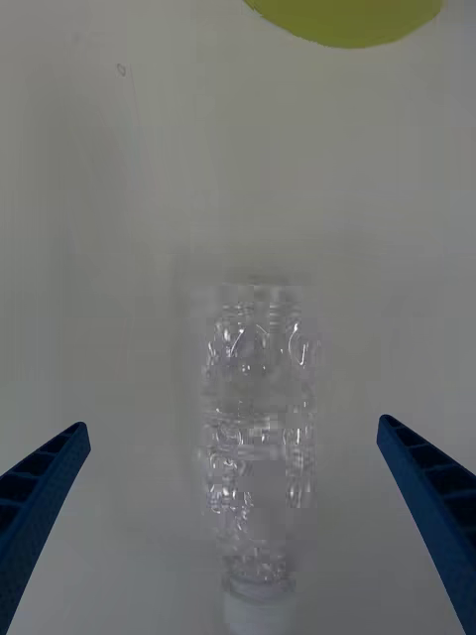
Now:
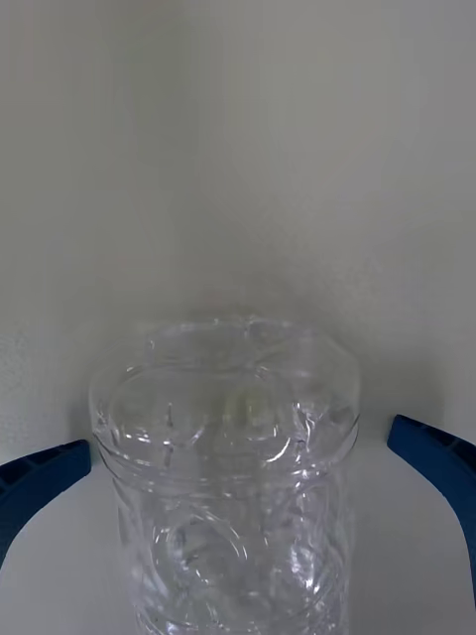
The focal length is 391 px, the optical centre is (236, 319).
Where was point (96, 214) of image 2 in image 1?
[172, 221]
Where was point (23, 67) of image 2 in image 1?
[142, 146]
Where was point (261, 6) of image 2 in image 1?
[264, 133]
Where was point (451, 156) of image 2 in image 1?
[356, 210]
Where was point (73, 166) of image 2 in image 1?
[163, 195]
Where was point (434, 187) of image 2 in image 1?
[349, 223]
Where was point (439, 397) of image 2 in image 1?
[359, 338]
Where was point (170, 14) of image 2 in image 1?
[220, 131]
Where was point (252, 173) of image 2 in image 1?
[257, 208]
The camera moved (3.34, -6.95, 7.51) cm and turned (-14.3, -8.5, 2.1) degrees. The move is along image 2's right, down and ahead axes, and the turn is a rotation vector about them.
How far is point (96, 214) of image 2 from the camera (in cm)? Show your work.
In image 1: (172, 221)
Lens distortion: small
With the camera's turn undone = (172, 221) rotated by (14.3, 8.5, -2.1) degrees = (222, 112)
Parallax in x = 222 - 96 = 126 px
Pixels from centre = 222 - 236 = -14 px
Depth = (focal length * move right - pixels from centre * move ahead) / parallax = (391 * 3.34 - (-14) * 7.51) / 126 = (1305.94 - (-105.14)) / 126 = 1411.08 / 126 = 11.2 cm
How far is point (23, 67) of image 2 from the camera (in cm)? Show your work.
In image 1: (142, 146)
Lens distortion: small
With the camera's turn undone = (142, 146) rotated by (14.3, 8.5, -2.1) degrees = (183, 22)
Parallax in x = 183 - 23 = 160 px
Pixels from centre = 183 - 236 = -53 px
Depth = (focal length * move right - pixels from centre * move ahead) / parallax = (391 * 3.34 - (-53) * 7.51) / 160 = (1305.94 - (-398.03)) / 160 = 1703.97 / 160 = 10.6 cm
